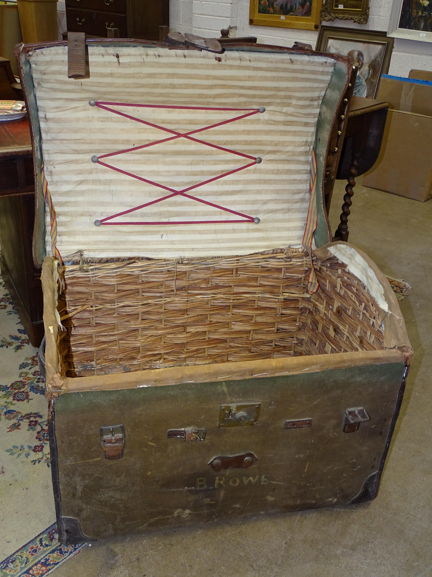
How much farther the striped webbing tape @ (311, 225) is than the spot at (400, 356) from the camera: 36 centimetres.
Measured point to point, the brass lock plate @ (238, 415) and the beige canvas trim @ (232, 370) are 12 centimetres apart.
Straight-line distance, the spot at (400, 356) to the striped webbing tape @ (311, 225): 51 centimetres.
The segment joining the spot at (101, 69) and the spot at (334, 302) has a length of 85 centimetres.
